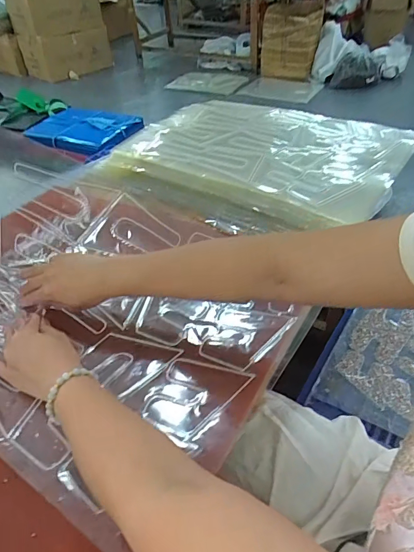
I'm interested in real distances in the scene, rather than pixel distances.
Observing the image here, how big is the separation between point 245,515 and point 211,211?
0.616m

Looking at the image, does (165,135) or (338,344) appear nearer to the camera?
(338,344)

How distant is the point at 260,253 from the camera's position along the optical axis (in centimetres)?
43.7

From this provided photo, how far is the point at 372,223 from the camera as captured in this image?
37.9cm

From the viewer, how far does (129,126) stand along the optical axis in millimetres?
2345

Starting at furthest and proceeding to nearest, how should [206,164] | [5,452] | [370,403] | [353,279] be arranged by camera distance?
[206,164], [370,403], [5,452], [353,279]

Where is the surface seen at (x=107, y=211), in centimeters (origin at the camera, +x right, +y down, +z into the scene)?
(-16.2, -10.5, 67.0)

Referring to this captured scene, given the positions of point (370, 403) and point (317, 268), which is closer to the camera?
point (317, 268)

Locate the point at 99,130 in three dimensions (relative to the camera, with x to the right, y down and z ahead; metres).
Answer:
(-0.599, -0.811, 2.304)

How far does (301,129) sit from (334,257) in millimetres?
638

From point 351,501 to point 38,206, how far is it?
0.605m

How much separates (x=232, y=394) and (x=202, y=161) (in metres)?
0.543

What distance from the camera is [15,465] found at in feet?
1.413

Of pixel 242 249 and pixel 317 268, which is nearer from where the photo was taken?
pixel 317 268

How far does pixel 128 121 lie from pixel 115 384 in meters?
2.207

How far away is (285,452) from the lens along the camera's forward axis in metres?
0.508

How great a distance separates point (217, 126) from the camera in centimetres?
98.0

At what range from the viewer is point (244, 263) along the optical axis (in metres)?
0.446

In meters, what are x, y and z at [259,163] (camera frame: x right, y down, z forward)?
(0.107, -0.231, 0.839)

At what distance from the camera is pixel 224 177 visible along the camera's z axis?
32.06 inches

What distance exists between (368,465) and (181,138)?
0.758 meters

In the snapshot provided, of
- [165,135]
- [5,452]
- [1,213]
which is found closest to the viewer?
[5,452]

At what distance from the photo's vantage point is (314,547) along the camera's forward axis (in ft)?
0.656
